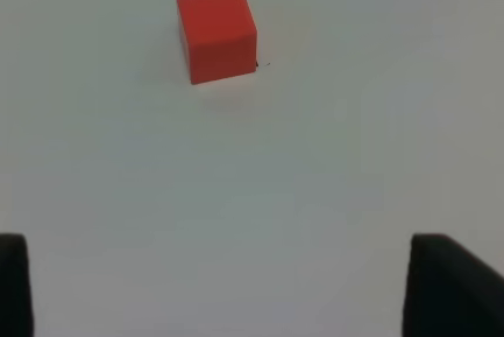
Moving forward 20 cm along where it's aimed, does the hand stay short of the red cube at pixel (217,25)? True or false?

true

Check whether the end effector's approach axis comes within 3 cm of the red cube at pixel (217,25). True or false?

false

